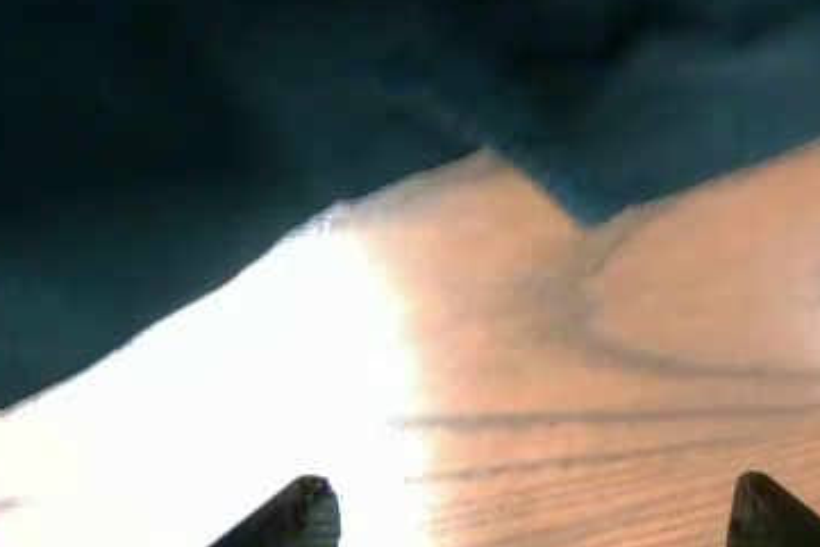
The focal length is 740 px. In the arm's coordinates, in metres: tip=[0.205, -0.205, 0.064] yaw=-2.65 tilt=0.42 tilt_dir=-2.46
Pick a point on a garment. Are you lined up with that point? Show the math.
Garment: at (137, 46)
Where the gripper would land: (372, 286)
Gap right in the image ≈ -0.038 m
Gap up in the image ≈ 0.052 m
Image right, in the arm's axes = (cos(yaw), sin(yaw)) = (cos(-2.65), sin(-2.65)) = (-0.882, -0.472)
Image up, in the arm's axes = (-sin(yaw), cos(yaw)) = (0.472, -0.882)
Move = gap right × image right + gap up × image up = -0.038 × (-0.882, -0.472) + 0.052 × (0.472, -0.882) = (0.058, -0.028) m
Goal = tip + move = (0.205, -0.205) + (0.058, -0.028) = (0.263, -0.233) m
Length of the move = √(0.058² + (-0.028)²) = 0.064 m
Lined up (within 0.02 m)? 0.064 ≥ 0.02, so no
